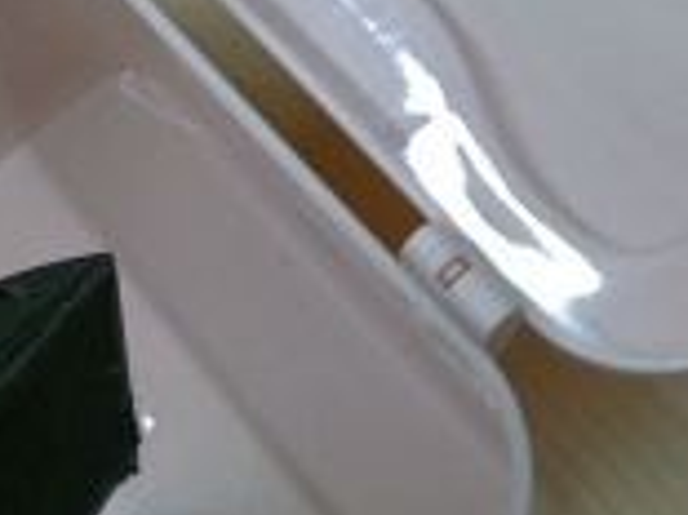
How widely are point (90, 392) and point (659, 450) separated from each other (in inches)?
7.83

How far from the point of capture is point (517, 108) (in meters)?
0.186

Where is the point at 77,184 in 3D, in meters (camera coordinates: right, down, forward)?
(-0.082, -0.023, 0.320)

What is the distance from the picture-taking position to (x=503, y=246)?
162mm

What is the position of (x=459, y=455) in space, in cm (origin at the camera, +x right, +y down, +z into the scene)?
(3.2, 5.4, 26.2)

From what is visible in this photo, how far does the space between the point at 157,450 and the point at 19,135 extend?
0.374ft

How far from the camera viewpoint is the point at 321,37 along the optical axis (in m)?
0.190

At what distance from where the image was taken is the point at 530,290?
15.0cm

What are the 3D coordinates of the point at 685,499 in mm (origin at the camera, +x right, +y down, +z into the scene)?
(90, 64, 244)

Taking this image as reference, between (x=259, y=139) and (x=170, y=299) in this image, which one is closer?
(x=259, y=139)

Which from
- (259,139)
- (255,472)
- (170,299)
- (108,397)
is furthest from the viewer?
(170,299)

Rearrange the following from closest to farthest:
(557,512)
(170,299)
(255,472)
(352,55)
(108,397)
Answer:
(108,397) < (352,55) < (557,512) < (255,472) < (170,299)

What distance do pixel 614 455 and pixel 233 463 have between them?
0.106 meters

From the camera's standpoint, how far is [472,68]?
187 mm

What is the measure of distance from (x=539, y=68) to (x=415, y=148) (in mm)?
36

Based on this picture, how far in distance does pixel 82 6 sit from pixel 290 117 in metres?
0.068

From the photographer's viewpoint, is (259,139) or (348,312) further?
(348,312)

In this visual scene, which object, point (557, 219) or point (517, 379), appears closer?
point (557, 219)

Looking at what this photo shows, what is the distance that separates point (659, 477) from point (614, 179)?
10.7 centimetres

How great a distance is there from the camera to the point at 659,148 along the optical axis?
0.585 ft

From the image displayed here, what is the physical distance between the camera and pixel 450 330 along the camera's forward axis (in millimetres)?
143

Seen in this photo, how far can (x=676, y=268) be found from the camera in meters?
0.161

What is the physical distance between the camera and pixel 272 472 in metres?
0.275
